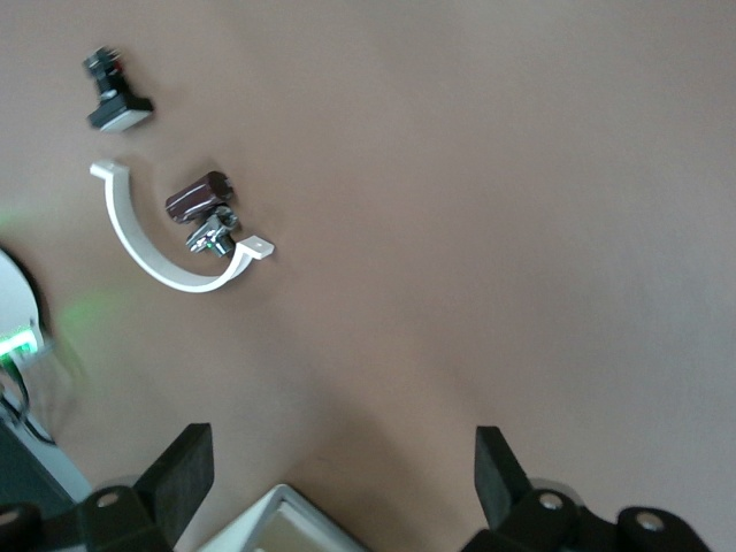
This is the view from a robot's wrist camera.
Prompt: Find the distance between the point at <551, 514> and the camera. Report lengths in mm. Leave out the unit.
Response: 100

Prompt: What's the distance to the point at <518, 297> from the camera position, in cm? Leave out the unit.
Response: 36

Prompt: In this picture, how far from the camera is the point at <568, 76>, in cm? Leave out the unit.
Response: 29

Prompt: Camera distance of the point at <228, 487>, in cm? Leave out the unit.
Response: 62

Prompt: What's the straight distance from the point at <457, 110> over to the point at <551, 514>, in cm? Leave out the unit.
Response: 28

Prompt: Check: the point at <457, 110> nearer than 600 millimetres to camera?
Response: yes

